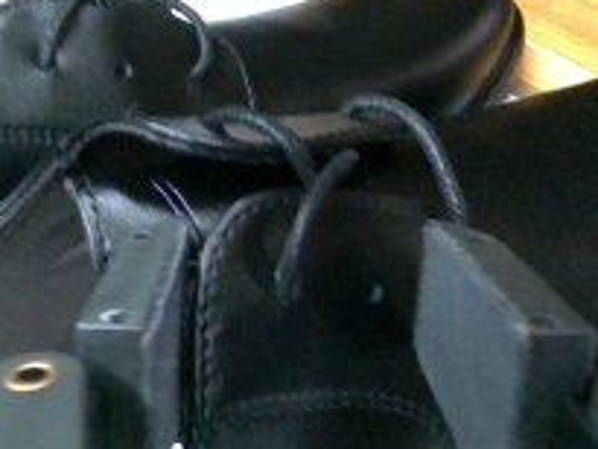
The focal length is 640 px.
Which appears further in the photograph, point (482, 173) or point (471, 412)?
point (482, 173)

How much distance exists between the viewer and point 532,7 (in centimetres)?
27.8

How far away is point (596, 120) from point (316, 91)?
71 millimetres

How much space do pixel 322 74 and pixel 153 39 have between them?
0.179 feet

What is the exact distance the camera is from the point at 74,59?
0.434 ft

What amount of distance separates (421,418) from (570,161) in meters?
0.082

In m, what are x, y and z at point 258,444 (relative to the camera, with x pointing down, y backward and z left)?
(0.035, -0.100, 0.007)

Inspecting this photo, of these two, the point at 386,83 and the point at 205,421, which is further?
the point at 386,83

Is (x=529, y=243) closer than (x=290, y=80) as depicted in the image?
Yes

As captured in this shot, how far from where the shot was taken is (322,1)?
0.206 metres

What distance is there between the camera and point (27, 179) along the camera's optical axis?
0.420 feet

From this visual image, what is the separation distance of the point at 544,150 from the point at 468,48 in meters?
0.069

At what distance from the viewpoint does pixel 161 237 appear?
0.298 feet

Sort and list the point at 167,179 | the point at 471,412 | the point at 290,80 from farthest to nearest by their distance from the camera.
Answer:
the point at 290,80
the point at 167,179
the point at 471,412

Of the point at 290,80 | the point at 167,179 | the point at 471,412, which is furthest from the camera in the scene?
the point at 290,80

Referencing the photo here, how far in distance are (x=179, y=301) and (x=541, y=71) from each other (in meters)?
0.210

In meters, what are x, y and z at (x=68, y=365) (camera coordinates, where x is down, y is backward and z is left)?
(0.015, -0.064, 0.024)

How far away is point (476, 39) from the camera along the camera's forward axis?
0.700ft

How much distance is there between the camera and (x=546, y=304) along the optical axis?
74 mm

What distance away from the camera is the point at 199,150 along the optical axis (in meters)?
0.115

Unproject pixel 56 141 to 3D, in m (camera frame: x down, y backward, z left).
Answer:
(-0.017, -0.129, 0.051)

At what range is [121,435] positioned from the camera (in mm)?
69

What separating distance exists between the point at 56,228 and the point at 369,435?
7.8cm
